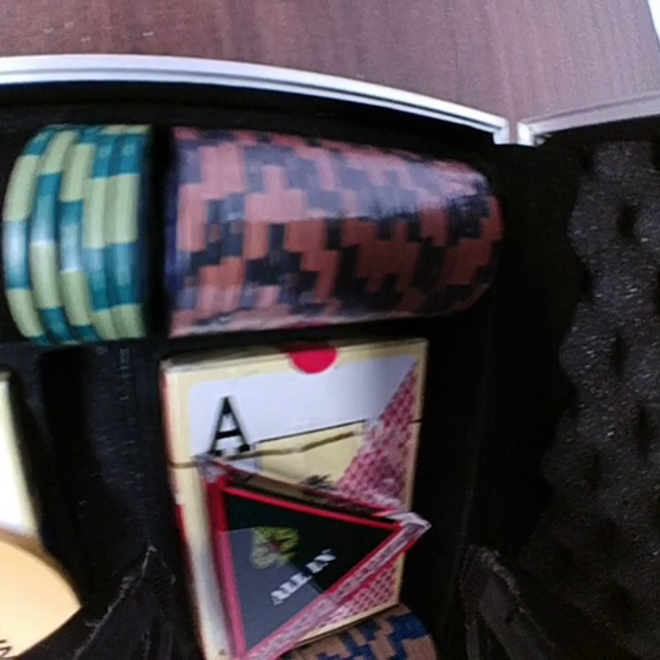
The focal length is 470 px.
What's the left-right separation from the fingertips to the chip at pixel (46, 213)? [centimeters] 3.9 to the left
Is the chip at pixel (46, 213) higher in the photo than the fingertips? yes
